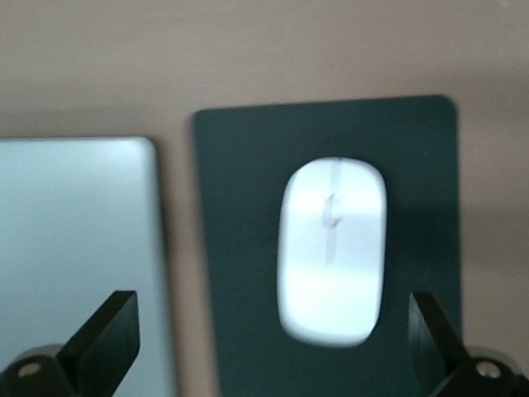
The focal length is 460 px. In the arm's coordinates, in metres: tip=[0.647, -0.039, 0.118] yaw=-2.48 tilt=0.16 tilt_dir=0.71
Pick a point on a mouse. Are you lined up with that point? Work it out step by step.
Mouse: pixel (331, 250)
Going straight down, the gripper lands at: (315, 230)
Error right in the image ≈ 0.010 m
Error up in the image ≈ -0.012 m
Image right, in the arm's axes = (cos(yaw), sin(yaw)) = (cos(-2.48), sin(-2.48)) = (-0.789, -0.614)
Image up, in the arm's axes = (-sin(yaw), cos(yaw)) = (0.614, -0.789)
Move = error right × image right + error up × image up = 0.010 × (-0.789, -0.614) + (-0.012) × (0.614, -0.789) = (-0.015, 0.003) m
New position = tip + move = (0.647, -0.039) + (-0.015, 0.003) = (0.632, -0.036) m
Length of the move = √((-0.015)² + 0.003²) = 0.015 m
Lined up (within 0.02 m)? 0.015 < 0.02, so yes
